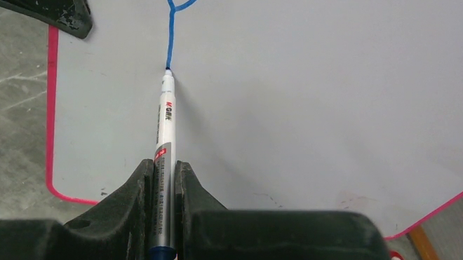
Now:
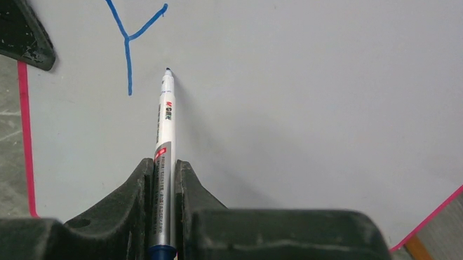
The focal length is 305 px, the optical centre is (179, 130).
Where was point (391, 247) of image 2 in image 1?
[397, 234]
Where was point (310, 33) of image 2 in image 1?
[370, 18]
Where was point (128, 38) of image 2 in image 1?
[174, 8]
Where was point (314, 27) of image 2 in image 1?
[376, 12]
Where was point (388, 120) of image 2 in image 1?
[428, 114]
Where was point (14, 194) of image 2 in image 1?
[28, 163]
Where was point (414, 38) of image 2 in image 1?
out of view
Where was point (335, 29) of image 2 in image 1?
[398, 15]
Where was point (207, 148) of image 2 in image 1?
[238, 131]
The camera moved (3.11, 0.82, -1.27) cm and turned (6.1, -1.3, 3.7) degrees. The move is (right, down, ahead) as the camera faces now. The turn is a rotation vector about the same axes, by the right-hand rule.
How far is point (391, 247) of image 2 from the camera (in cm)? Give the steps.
Same point in image 1: (397, 234)
Lens distortion: small
Corrected for the turn = (397, 234) rotated by (-6.1, 1.3, -3.7) degrees = (425, 258)
Disparity in x = 425 - 391 = 34 px
Pixels from centre = 425 - 179 = 246 px
Depth = (focal length * move right - pixels from centre * move ahead) / disparity = (305 * 3.11 - 246 * (-1.27)) / 34 = (948.55 - (-312.42)) / 34 = 1260.97 / 34 = 37.1 cm
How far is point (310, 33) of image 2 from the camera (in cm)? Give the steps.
Same point in image 1: (370, 18)
Lens distortion: small
Corrected for the turn = (370, 18) rotated by (-6.1, 1.3, -3.7) degrees = (366, 40)
Disparity in x = 366 - 310 = 56 px
Pixels from centre = 366 - 179 = 187 px
Depth = (focal length * move right - pixels from centre * move ahead) / disparity = (305 * 3.11 - 187 * (-1.27)) / 56 = (948.55 - (-237.49)) / 56 = 1186.04 / 56 = 21.2 cm
